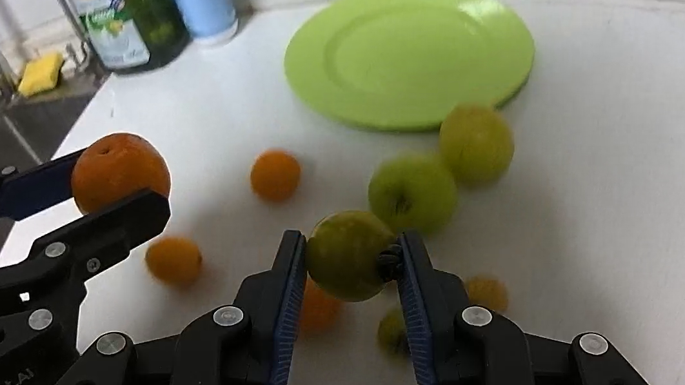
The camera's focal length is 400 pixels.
Operator: With image x growing to the right, if the target is the worktop at [667, 207] and the gripper is at the small orange at [275, 175], is the error (target x minus gripper x) negative or positive?
Robot: positive
Operator: If motion from the large orange at [120, 171]'s position to the worktop at [667, 207]'s position continued one more equal step, would it end up to the right or left of the worktop at [667, 207]?
Robot: right
Operator: If the photo were a map with north at the top, would the large orange at [120, 171] be south of the small green fruit at [349, 255]?
Robot: no
Operator: Because of the large orange at [120, 171], which side of the frame is the risky lane, left or right?
Robot: left
Operator: If the items were listed from top to bottom as they appear in the image, would the small green fruit at [349, 255] come before the large orange at [120, 171]?
Robot: no
